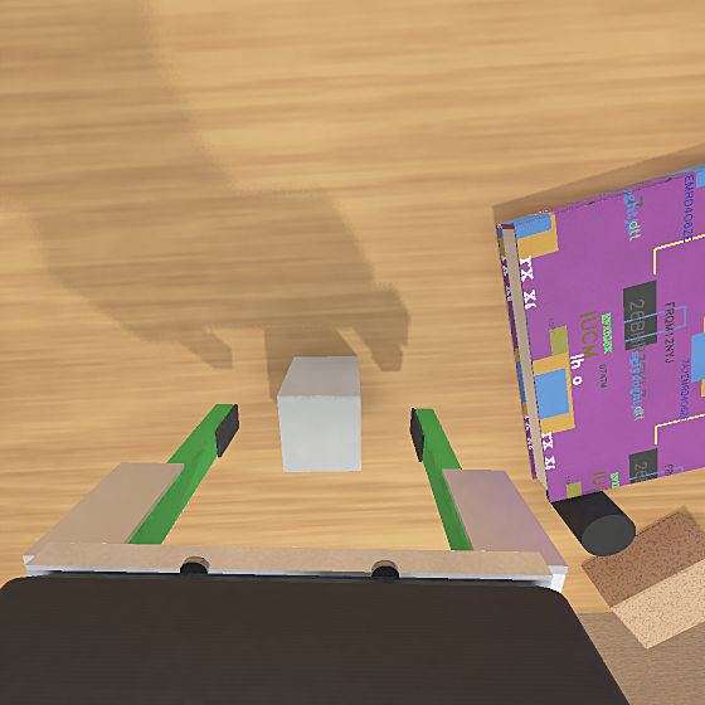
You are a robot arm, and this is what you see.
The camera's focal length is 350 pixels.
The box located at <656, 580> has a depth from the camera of 190 mm.
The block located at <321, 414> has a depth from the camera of 135 mm.
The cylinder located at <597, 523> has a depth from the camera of 167 mm.
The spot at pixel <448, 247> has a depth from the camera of 157 mm.
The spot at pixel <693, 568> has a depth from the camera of 184 mm.
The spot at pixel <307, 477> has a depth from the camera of 196 mm.
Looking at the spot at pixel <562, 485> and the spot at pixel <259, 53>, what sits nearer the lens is the spot at pixel <259, 53>.
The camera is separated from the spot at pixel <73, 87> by 137 mm.
